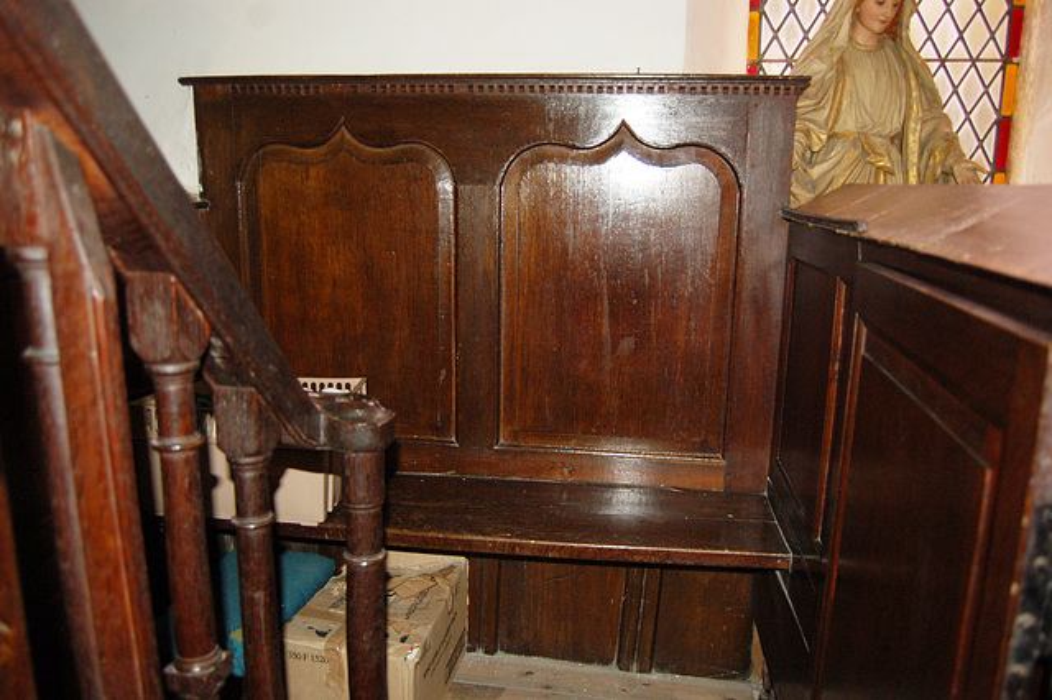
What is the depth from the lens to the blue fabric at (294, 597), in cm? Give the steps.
Edges: (333, 560), (232, 672)
Actual span parallel to the image plane: about 38.2 cm
Span in pixels = sqrt((333 - 232)^2 + (672 - 560)^2) = 151 px
Focal length: about 740 px
Distance = focal length * actual span / span in pixels = 740 * 38.2 / 151 = 187.2 cm
